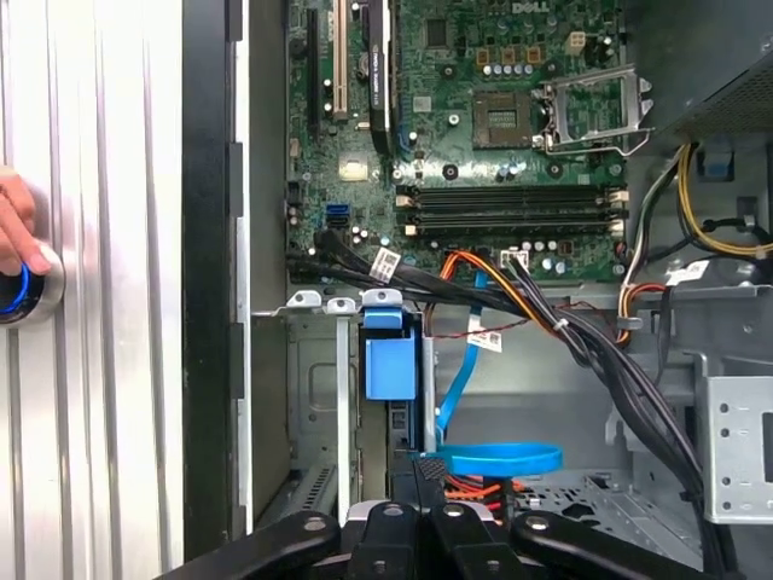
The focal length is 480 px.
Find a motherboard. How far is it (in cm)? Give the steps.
Location: (452, 121)
Endpoints: (289, 139), (619, 142)
Size in pixels = √((619 − 289)² + (142 − 139)²) = 330 px
Actual size ≈ 23.4 cm
Distance from the camera = focal length × actual size / size in pixels = 480 × 23.4 / 330 = 34.0 cm
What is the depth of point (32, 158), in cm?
38.3
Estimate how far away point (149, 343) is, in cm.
37.6
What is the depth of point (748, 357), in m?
0.220
